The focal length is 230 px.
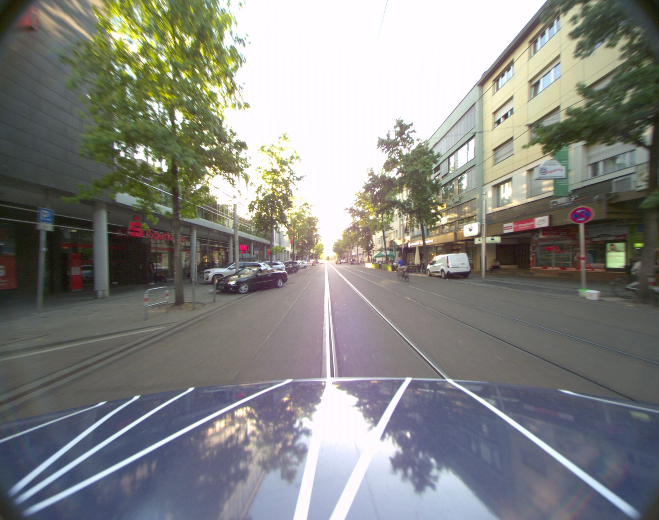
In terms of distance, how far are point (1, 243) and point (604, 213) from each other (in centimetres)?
2356

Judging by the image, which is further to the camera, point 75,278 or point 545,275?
point 545,275

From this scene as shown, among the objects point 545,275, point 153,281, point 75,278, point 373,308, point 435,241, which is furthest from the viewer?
point 435,241

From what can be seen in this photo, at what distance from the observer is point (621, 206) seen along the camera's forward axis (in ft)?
31.4

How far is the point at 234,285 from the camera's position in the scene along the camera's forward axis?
443 inches

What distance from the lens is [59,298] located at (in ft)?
34.1

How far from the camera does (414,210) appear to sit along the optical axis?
24.5 m

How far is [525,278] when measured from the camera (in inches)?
595

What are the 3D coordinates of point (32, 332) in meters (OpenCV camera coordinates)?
(-7.30, 1.71, 5.67)

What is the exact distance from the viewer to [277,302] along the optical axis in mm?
9500

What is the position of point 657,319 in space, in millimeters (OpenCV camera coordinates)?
(8359, 1457, 5915)

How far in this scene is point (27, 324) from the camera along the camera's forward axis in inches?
249

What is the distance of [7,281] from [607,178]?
26.5 meters

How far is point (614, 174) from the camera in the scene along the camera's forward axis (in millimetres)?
11106

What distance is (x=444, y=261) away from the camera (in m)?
17.1

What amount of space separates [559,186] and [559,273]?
512 centimetres

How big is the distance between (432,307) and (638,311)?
5.44 metres

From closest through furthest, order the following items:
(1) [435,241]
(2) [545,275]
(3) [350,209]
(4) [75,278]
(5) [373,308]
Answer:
(5) [373,308] < (4) [75,278] < (2) [545,275] < (1) [435,241] < (3) [350,209]

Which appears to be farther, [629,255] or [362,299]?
[629,255]

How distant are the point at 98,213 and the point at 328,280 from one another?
13388mm

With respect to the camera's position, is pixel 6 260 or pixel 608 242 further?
pixel 608 242

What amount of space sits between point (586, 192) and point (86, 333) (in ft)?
70.9

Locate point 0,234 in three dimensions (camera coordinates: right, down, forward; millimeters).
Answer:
(-12308, -1033, 8631)
